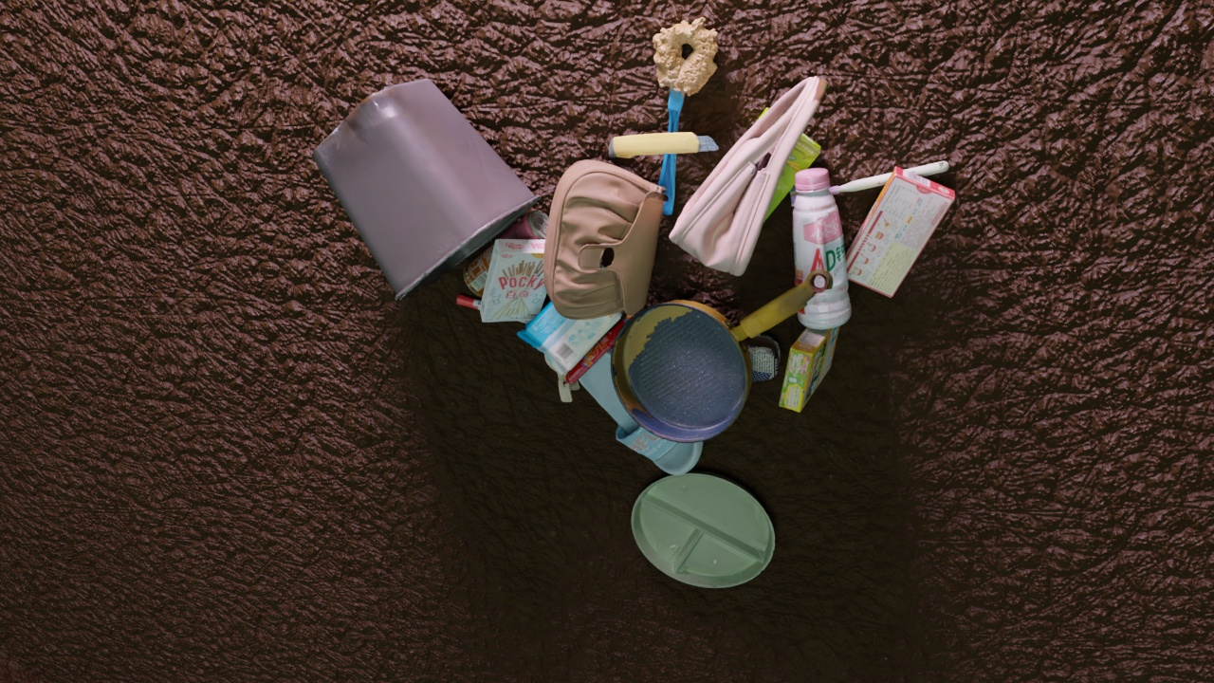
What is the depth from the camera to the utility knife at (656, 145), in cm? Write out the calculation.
Opposite edges: (607, 147), (713, 140)
Actual span across the line of sight ≈ 13.3 cm
Apparent span = √((713 - 607)² + (147 - 140)²) = 106 px
Focal length ≈ 870 px
Distance = focal length · actual span / apparent span = 870 · 13.3 / 106 = 109.2 cm
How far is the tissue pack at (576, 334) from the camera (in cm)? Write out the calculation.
Opposite edges: (619, 311), (559, 373)
Actual span across the line of sight ≈ 12.2 cm
Apparent span = √((619 - 559)² + (373 - 311)²) = 86 px
Distance = focal length · actual span / apparent span = 870 · 12.2 / 86 = 123.4 cm
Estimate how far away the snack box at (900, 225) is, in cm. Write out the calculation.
Opposite edges: (928, 179), (866, 287)
Actual span across the line of sight ≈ 15.5 cm
Apparent span = √((928 - 866)² + (287 - 179)²) = 125 px
Distance = focal length · actual span / apparent span = 870 · 15.5 / 125 = 107.9 cm
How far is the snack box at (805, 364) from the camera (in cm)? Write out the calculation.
Opposite edges: (816, 330), (797, 412)
Actual span across the line of sight ≈ 11.1 cm
Apparent span = √((816 - 797)² + (412 - 330)²) = 84 px
Distance = focal length · actual span / apparent span = 870 · 11.1 / 84 = 115.0 cm
